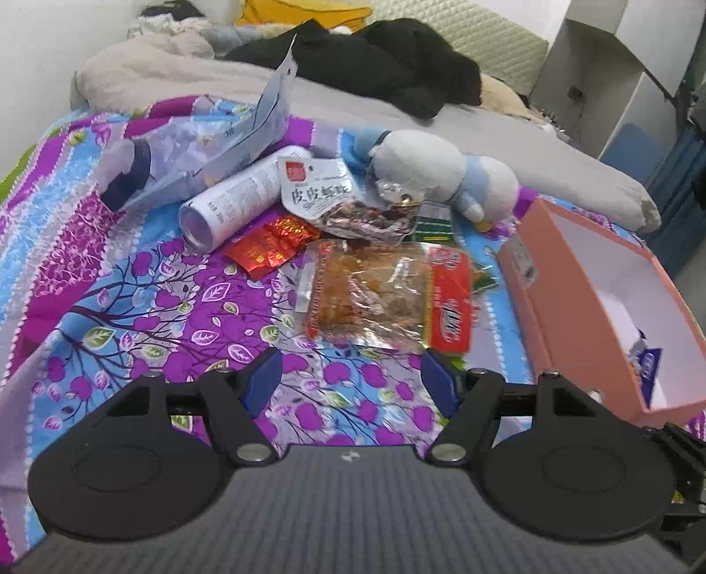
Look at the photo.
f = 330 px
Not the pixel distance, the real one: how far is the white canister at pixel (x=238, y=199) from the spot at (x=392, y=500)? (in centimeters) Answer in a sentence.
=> Measured in 3D, the distance from the white canister at pixel (x=238, y=199) to the spot at (x=392, y=500) is 33.0cm.
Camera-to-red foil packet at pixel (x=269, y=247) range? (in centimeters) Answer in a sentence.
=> Looking through the camera, the red foil packet at pixel (x=269, y=247) is about 33.9cm away.
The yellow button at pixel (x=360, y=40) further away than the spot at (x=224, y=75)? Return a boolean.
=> This photo doesn't show any yellow button.
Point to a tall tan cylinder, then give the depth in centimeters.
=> The camera can't see the tall tan cylinder from here.
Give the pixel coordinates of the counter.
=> I can't see the counter here.
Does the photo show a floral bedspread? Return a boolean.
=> true
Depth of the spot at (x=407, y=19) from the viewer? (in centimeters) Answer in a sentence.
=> From the viewpoint of this photo, the spot at (x=407, y=19) is 73.8cm away.
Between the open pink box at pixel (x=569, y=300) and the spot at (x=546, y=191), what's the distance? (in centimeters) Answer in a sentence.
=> The Euclidean distance from the open pink box at pixel (x=569, y=300) to the spot at (x=546, y=191) measures 43.0cm.
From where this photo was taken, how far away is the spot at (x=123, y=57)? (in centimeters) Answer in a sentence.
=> The spot at (x=123, y=57) lies at roughly 46.0cm from the camera.
